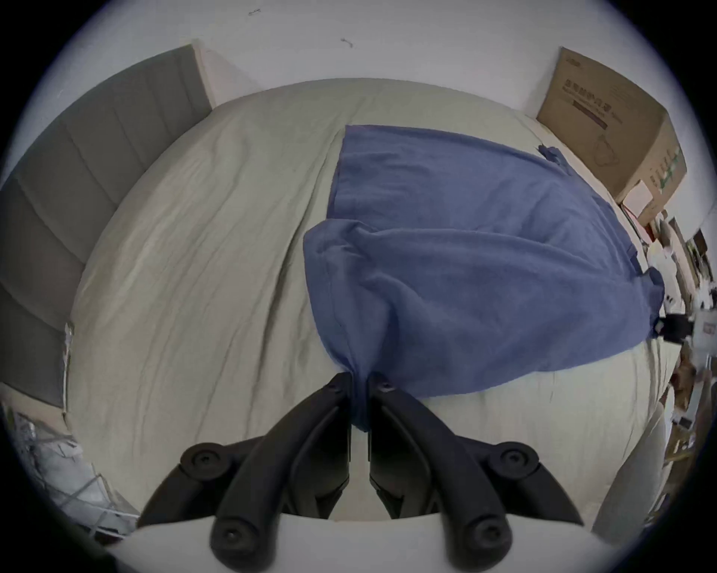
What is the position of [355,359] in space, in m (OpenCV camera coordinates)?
(-0.002, 0.043, 0.122)

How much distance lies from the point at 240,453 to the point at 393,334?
0.113 m

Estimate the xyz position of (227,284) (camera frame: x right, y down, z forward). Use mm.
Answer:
(-111, -2, 158)

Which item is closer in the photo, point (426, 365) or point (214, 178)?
point (426, 365)

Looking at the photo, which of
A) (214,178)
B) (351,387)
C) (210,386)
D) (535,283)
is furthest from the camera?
(214,178)

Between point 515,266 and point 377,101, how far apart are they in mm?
467

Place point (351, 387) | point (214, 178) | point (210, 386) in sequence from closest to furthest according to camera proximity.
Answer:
point (351, 387), point (210, 386), point (214, 178)

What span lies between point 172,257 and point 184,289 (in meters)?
0.057

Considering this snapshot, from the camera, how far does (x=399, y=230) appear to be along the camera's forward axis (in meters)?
0.176

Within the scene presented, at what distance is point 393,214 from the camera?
189 mm

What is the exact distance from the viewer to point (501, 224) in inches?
7.29

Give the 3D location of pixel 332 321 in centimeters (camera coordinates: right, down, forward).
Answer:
(-1.8, 2.3, 13.9)

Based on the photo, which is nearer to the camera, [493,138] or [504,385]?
[504,385]

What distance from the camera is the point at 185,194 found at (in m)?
0.224

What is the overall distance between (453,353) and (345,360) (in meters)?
0.073

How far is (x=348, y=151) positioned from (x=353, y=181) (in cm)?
7.4

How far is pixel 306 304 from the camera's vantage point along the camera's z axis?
0.495 ft

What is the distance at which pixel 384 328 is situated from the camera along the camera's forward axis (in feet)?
0.448

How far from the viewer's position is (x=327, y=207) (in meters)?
0.193

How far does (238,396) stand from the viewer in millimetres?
120

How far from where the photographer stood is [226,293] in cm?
15.5

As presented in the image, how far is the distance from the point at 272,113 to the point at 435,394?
0.574 meters
